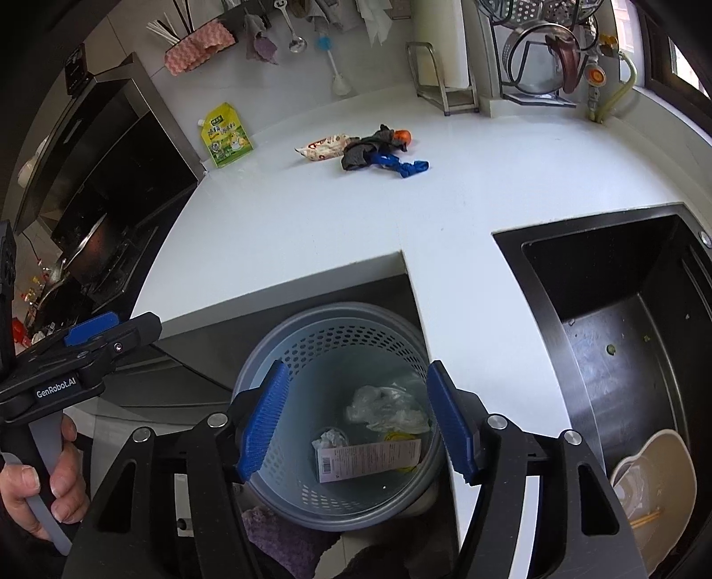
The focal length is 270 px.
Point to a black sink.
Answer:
[623,321]

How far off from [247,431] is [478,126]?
1.804ft

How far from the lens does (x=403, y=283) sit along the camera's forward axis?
31.2 centimetres

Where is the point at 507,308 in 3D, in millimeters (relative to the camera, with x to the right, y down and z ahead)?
(124, 3, 201)

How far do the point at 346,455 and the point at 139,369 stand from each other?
0.570 meters

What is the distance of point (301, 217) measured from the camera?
35.4 centimetres

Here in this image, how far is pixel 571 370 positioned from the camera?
0.156 m

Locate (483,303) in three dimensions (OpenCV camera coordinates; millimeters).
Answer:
(105, -1, 211)

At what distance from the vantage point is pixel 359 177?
1.222ft

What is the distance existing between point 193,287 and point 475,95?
628 millimetres

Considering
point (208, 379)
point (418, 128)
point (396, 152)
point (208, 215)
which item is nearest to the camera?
point (396, 152)

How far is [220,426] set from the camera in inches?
2.80

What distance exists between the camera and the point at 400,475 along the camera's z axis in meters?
0.397

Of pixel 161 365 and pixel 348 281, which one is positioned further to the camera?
pixel 161 365

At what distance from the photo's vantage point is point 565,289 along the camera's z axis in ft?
0.954

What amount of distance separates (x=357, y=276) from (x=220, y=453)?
0.244 meters

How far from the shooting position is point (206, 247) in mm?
400

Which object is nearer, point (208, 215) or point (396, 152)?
point (396, 152)
